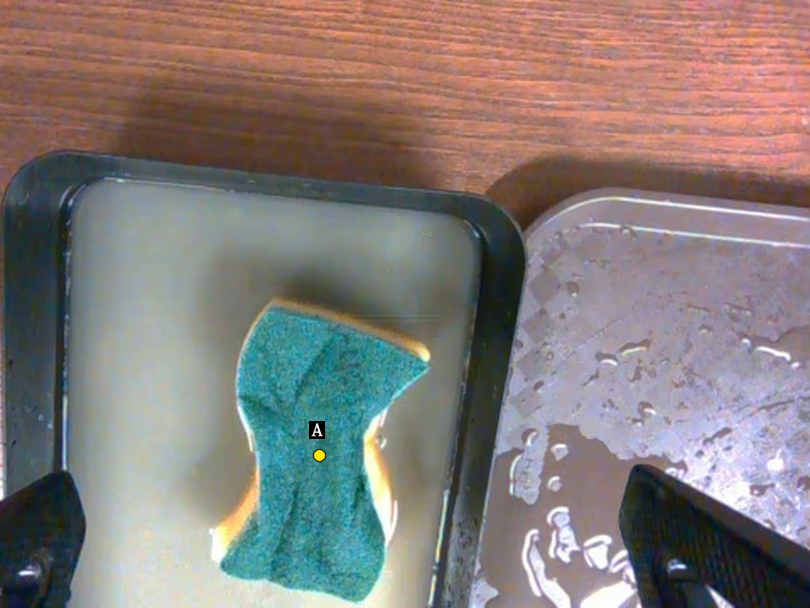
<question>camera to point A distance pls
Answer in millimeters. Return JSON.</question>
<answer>{"answer_mm": 218}</answer>
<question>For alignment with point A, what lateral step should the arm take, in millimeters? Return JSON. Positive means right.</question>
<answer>{"right_mm": -14}</answer>
